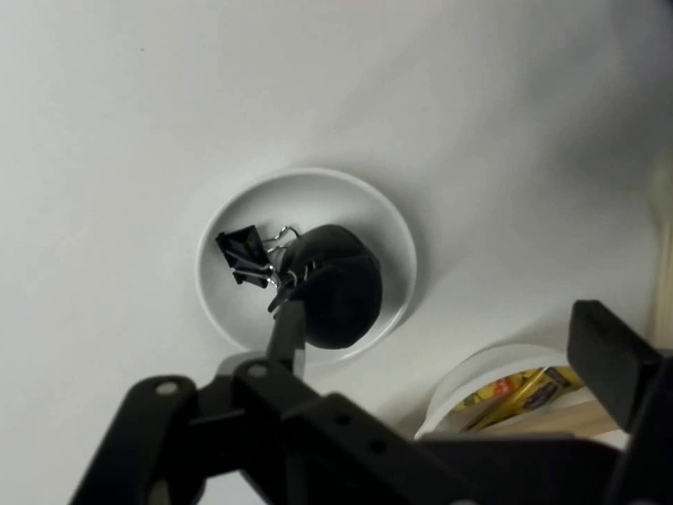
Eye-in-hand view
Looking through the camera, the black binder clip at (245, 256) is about 11.3 inches away.
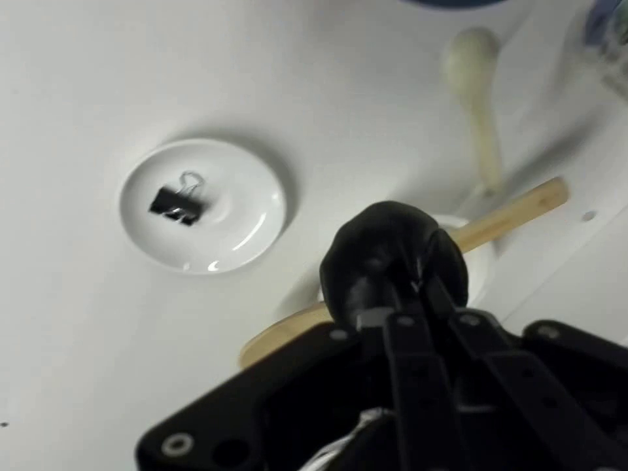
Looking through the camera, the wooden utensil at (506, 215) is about 15.4 inches away.
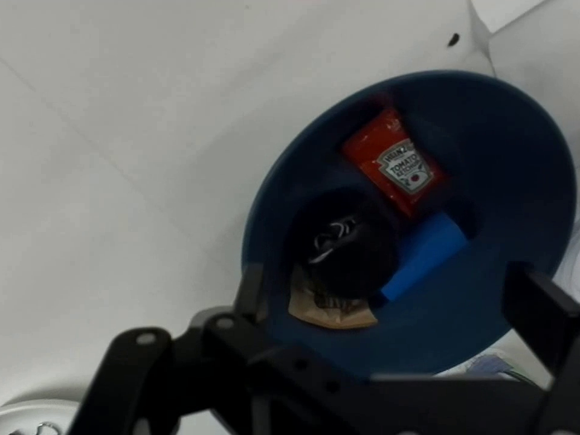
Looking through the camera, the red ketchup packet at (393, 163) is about 9.9 inches away.
